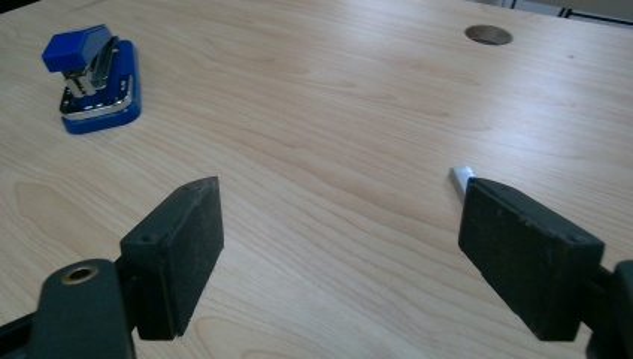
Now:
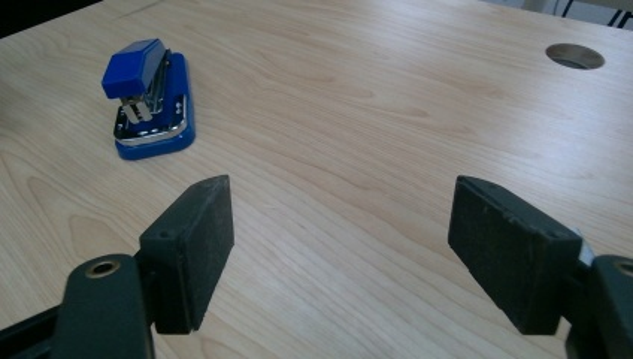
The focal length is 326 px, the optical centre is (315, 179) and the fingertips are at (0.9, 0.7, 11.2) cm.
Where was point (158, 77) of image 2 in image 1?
[104, 58]
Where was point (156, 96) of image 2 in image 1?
[100, 74]
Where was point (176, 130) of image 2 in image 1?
[120, 105]
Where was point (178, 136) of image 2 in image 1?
[122, 111]
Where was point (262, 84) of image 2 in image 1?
[206, 66]
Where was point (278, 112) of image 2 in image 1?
[221, 89]
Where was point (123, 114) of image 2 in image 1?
[68, 93]
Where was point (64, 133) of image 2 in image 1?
[12, 114]
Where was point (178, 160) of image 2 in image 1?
[124, 132]
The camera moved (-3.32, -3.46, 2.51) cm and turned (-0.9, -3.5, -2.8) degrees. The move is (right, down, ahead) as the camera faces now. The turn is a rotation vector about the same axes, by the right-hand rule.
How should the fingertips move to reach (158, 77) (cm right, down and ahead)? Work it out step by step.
In image 1: (104, 58)
Lens distortion: small
Corrected for the turn = (104, 58) rotated by (0.9, 3.5, 2.8) degrees = (136, 47)
Disparity in y = 47 - 77 = -30 px
Pixels from centre = 47 - 179 = -132 px
Depth = (focal length × move down - pixels from centre × move ahead) / disparity = (326 × (-3.46) - (-132) × 2.51) / (-30) = (-1127.96 - (-331.32)) / (-30) = -796.64 / (-30) = 26.6 cm
Right of the camera = (x - centre x) × depth / focal length = (158 - 315) × 26.6 / 326 = -12.8 cm
Down from the camera = (y - centre y) × depth / focal length = (77 - 179) × 26.6 / 326 = -8.3 cm
Offset = (right, down, depth) - fingertips = (-12.8, -8.3, 26.6) - (0.9, 0.7, 11.2) = (-13.7, -9.0, 15.4) cm
Would closing now pinch that exact spot? no
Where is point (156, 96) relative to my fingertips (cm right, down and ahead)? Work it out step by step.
In image 1: (100, 74)
Lens distortion: small
Corrected for the turn = (100, 74) rotated by (0.9, 3.5, 2.8) degrees = (132, 63)
Disparity in y = 63 - 96 = -33 px
Pixels from centre = 63 - 179 = -116 px
Depth = (focal length × move down - pixels from centre × move ahead) / disparity = (326 × (-3.46) - (-116) × 2.51) / (-33) = (-1127.96 - (-291.16)) / (-33) = -836.8 / (-33) = 25.4 cm
Right of the camera = (x - centre x) × depth / focal length = (156 - 315) × 25.4 / 326 = -12.4 cm
Down from the camera = (y - centre y) × depth / focal length = (96 - 179) × 25.4 / 326 = -6.5 cm
Offset = (right, down, depth) - fingertips = (-12.4, -6.5, 25.4) - (0.9, 0.7, 11.2) = (-13.3, -7.2, 14.2) cm
Would closing now pinch that exact spot? no
